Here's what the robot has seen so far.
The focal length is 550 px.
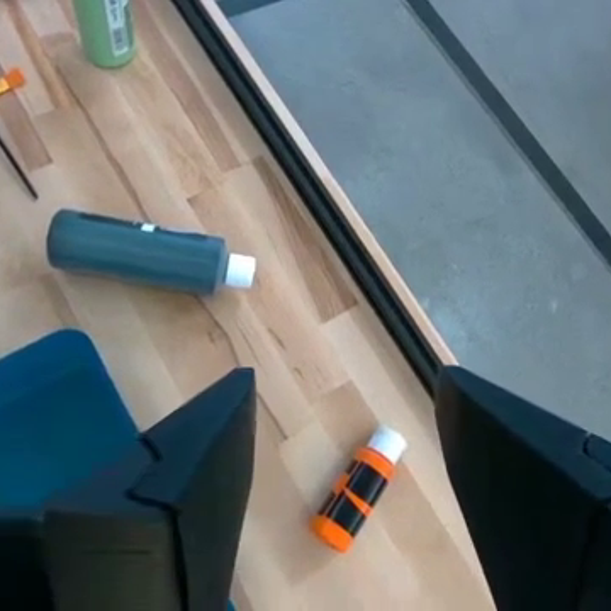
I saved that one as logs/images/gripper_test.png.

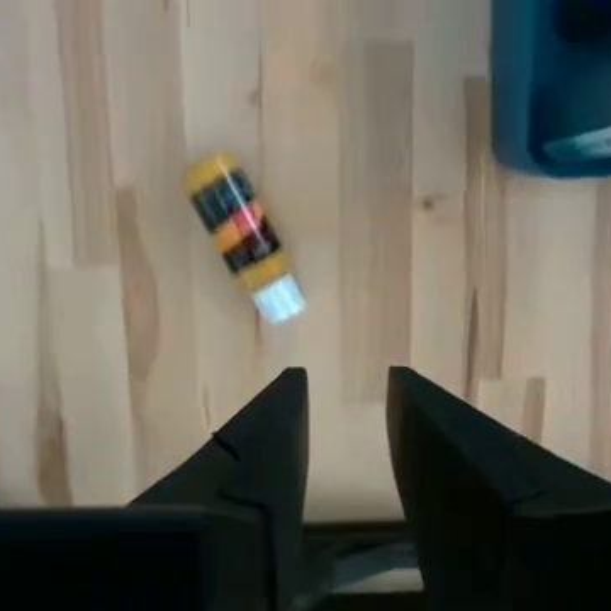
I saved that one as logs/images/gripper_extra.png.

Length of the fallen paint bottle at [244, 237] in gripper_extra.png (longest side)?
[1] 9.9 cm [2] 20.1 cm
[1] 9.9 cm
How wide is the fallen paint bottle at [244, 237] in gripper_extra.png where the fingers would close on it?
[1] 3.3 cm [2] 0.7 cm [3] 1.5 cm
[1] 3.3 cm
